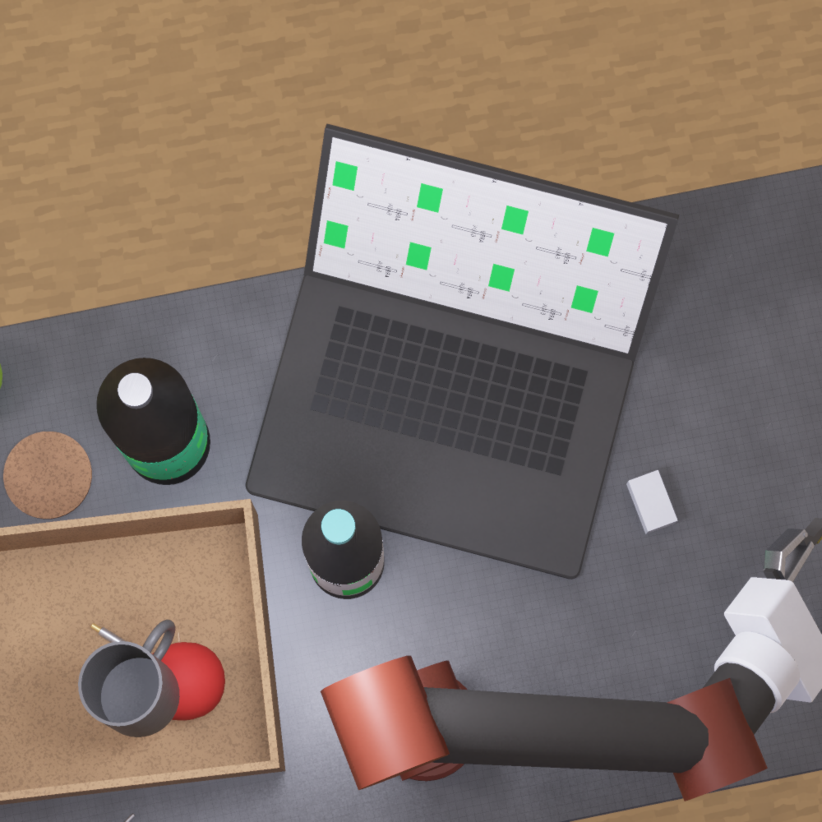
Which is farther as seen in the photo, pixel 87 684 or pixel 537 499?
pixel 537 499

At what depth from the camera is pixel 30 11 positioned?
12.003 feet

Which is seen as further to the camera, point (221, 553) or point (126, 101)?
point (126, 101)

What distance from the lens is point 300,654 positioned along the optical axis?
2597 mm

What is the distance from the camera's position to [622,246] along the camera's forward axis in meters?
2.511

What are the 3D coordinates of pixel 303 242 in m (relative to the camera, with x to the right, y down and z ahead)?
(-0.150, -0.236, 3.603)

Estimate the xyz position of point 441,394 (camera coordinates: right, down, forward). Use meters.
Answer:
(0.031, -0.016, 2.628)

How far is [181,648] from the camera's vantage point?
252.7cm

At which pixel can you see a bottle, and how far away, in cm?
[344,549], 236.8 cm

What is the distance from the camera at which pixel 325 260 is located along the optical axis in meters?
2.625

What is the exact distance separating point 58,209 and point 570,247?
1267 millimetres

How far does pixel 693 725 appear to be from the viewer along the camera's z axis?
2.357 m

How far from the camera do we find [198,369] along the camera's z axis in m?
2.646

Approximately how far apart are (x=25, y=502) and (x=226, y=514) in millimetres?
227

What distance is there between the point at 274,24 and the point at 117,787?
59.08 inches

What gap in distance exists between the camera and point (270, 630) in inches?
102.05

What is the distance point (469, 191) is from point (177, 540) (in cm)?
46.5

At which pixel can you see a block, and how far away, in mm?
(652, 501), 2597 mm

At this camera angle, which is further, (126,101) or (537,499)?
(126,101)
